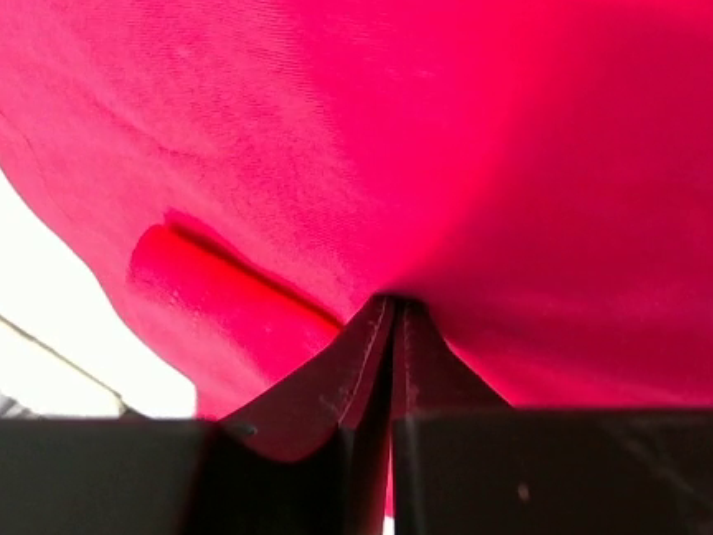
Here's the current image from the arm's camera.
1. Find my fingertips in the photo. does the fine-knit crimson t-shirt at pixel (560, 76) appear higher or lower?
higher
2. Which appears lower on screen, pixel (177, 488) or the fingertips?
pixel (177, 488)
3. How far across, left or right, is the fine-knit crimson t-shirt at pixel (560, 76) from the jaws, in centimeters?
right by 2.5 cm
